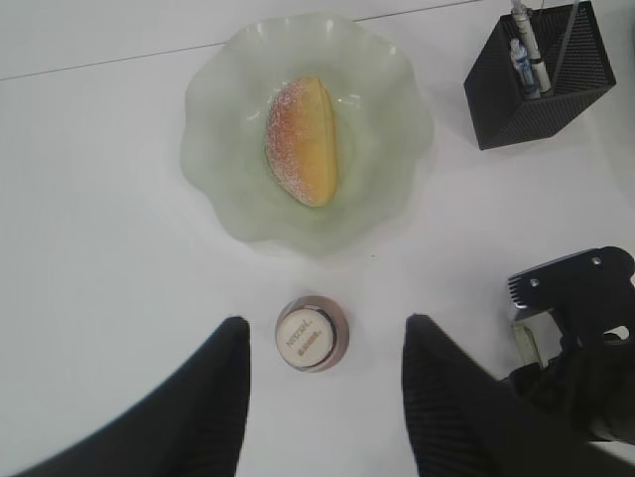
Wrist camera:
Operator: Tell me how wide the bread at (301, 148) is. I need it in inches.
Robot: 2.4in.
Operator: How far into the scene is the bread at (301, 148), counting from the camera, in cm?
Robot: 41.0cm.
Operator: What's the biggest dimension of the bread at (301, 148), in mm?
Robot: 109mm.
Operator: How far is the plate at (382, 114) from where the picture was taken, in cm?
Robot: 45.9cm.
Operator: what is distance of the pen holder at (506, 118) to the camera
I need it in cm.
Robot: 39.9cm.
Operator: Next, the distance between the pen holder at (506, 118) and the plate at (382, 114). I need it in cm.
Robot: 11.1cm.
